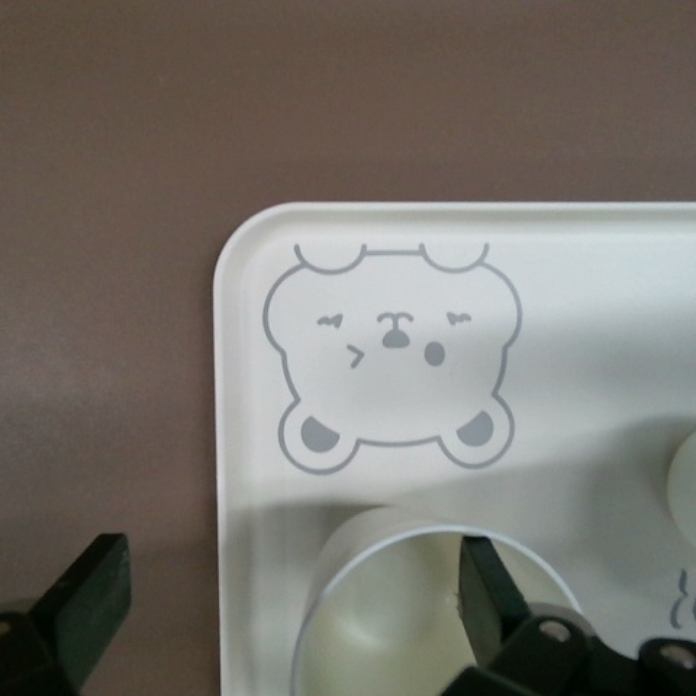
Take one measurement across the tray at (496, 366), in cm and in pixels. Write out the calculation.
Actual size ≈ 18.4 cm
Edge pixels: (218, 449), (674, 449)
Size in pixels = 674 − 218 = 456 px
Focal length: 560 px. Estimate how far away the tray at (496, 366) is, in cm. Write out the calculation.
Depth = focal length × actual size / size in pixels = 560 × 18.4 / 456 = 22.6 cm
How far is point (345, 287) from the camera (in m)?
0.221
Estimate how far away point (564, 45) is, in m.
0.236
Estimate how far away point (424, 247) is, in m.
0.224
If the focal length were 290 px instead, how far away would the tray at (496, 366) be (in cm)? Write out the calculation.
Depth = focal length × actual size / size in pixels = 290 × 18.4 / 456 = 11.7 cm
